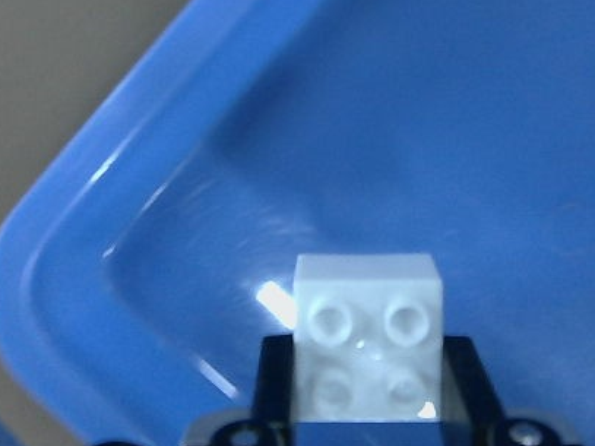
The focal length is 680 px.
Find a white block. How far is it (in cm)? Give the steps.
Pixel: (370, 310)
Edges: (368, 256), (368, 420)
Size in pixels = 420 - 256 = 164 px
Physical size ~ 3.5 cm
Distance from the camera = focal length * physical size / size in pixels = 680 * 3.5 / 164 = 14.5 cm
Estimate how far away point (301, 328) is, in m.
0.15
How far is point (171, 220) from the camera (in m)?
0.21
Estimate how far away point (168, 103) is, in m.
0.20
